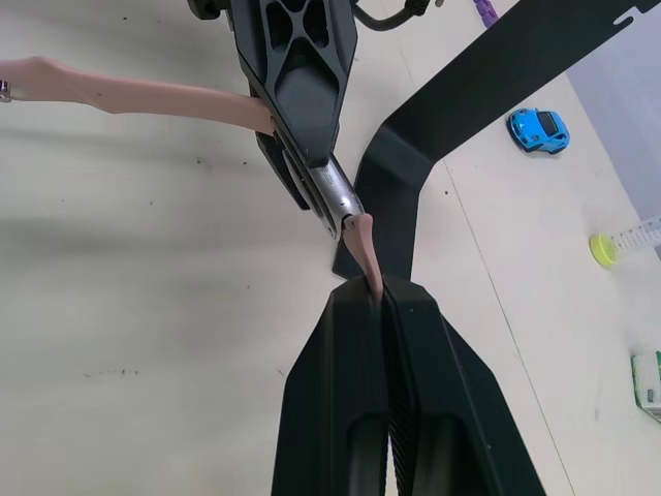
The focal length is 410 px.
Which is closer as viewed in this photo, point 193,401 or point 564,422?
point 193,401

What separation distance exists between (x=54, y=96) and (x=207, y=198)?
0.10 metres

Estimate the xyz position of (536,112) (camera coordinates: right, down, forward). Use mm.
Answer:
(205, -132, 396)

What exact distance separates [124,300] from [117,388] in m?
0.03

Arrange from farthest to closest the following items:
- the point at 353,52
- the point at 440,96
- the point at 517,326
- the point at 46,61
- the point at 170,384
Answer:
the point at 517,326 → the point at 440,96 → the point at 170,384 → the point at 353,52 → the point at 46,61

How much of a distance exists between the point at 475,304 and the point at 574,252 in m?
0.17

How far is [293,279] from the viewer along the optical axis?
0.626 ft

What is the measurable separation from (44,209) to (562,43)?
215mm

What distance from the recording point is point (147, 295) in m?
0.15

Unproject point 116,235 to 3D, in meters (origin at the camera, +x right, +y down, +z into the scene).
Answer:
(-0.083, -0.004, 0.154)

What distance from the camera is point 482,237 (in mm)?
294

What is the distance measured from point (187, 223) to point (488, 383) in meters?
0.14

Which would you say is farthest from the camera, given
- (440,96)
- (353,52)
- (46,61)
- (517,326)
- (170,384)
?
(517,326)

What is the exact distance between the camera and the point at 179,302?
0.16m

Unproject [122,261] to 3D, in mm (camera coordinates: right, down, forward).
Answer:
(-79, 7, 152)

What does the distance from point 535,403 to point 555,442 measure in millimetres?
26

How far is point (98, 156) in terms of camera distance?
161 mm

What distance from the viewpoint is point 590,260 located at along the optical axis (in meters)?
0.38

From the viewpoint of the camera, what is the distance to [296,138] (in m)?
0.10

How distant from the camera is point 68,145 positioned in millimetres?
156

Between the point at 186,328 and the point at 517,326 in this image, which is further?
the point at 517,326

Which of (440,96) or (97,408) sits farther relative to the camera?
(440,96)

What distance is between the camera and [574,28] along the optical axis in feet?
0.52
